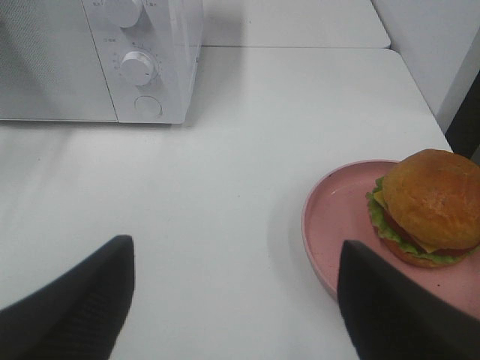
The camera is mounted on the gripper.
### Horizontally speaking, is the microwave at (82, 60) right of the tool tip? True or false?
False.

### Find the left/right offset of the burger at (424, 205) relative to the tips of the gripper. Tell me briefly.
16.5 centimetres to the right, approximately.

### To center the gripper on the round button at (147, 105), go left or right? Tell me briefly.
Left, as far as I can tell.

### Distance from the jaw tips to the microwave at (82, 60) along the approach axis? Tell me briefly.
34.9 centimetres along the approach axis.

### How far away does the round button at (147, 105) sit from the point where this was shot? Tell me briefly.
Roughly 48.2 centimetres.

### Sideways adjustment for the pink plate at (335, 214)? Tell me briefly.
Close to 11.1 centimetres to the right.

